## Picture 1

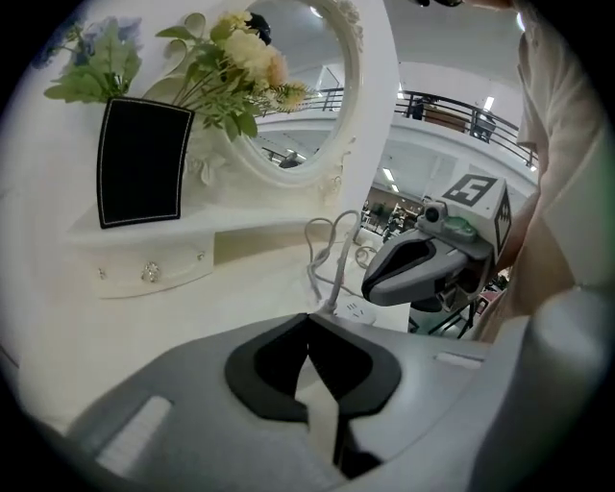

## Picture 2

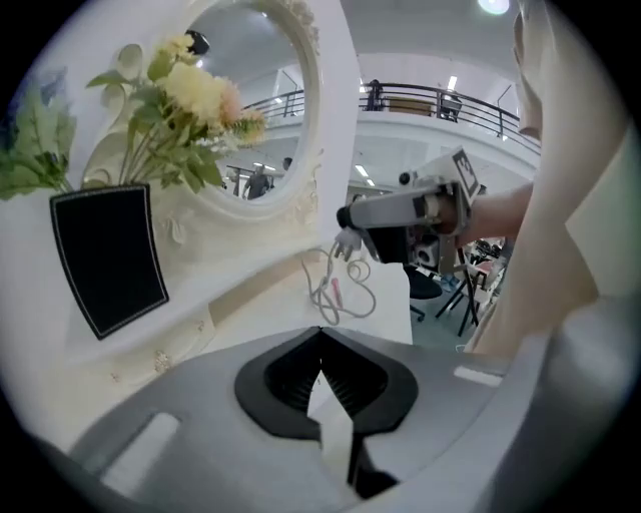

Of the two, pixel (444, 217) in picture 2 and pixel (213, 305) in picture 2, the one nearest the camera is pixel (444, 217) in picture 2.
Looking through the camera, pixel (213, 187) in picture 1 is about twenty-four centimetres away.
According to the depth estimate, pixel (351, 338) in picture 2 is nine centimetres from the camera.
